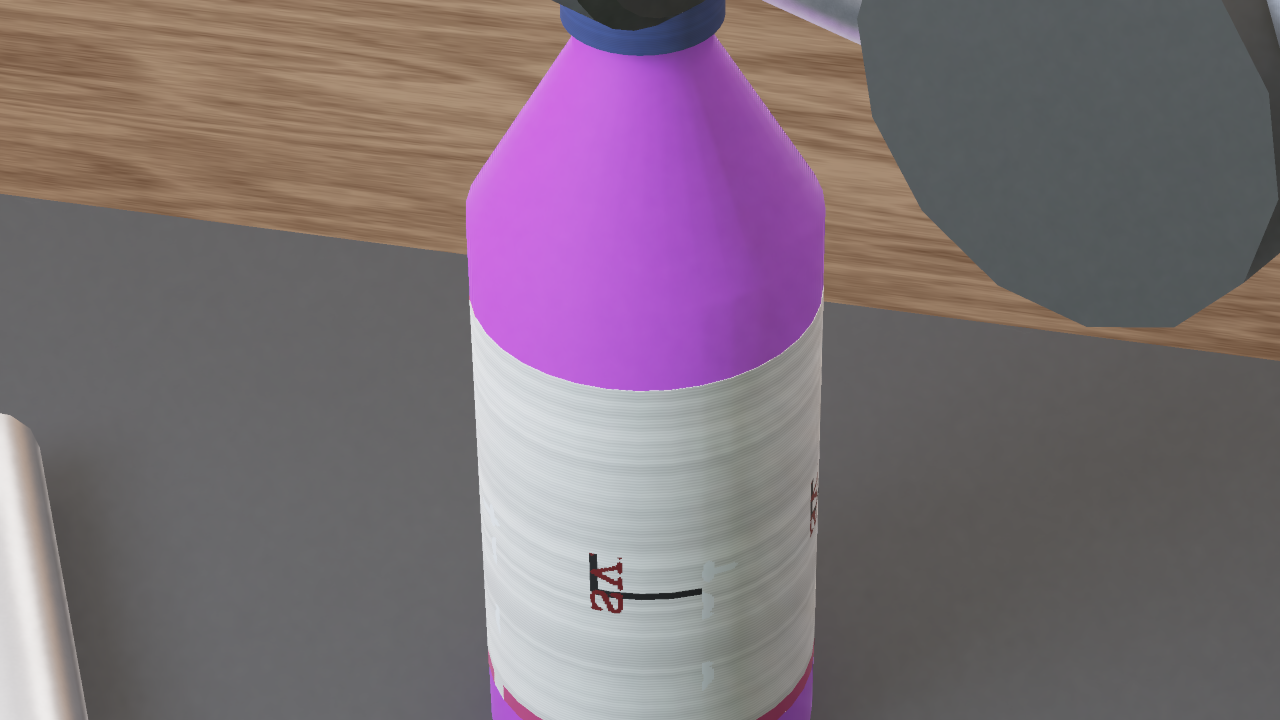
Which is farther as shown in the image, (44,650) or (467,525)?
(467,525)

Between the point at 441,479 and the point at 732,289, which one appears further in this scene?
the point at 441,479

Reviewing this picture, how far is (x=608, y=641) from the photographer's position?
2.110ft

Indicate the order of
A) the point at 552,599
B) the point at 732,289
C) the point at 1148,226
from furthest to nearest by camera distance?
the point at 552,599 → the point at 732,289 → the point at 1148,226

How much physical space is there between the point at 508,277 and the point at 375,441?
0.17 meters

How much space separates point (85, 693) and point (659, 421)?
0.16 m

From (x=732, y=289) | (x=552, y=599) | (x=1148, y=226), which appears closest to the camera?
(x=1148, y=226)

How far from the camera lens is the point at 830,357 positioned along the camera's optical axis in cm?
79.3

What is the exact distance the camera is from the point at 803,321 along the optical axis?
0.62m

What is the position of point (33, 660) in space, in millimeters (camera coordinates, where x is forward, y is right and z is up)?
(671, -124, -61)

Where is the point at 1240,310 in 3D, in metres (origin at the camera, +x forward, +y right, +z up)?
(1.156, 0.211, 0.017)

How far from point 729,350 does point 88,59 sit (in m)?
0.65

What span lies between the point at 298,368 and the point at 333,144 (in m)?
0.42

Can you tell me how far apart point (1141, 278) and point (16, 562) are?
0.37 metres

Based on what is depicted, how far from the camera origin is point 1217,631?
0.71 m

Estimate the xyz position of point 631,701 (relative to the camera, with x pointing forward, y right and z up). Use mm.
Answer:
(652, -2, -68)

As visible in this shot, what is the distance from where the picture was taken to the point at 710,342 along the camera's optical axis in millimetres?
601

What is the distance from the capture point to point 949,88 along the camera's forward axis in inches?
15.36

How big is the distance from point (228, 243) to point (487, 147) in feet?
1.19

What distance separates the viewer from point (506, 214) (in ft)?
1.98

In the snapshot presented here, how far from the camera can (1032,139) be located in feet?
1.26

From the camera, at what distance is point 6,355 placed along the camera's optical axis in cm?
79.7
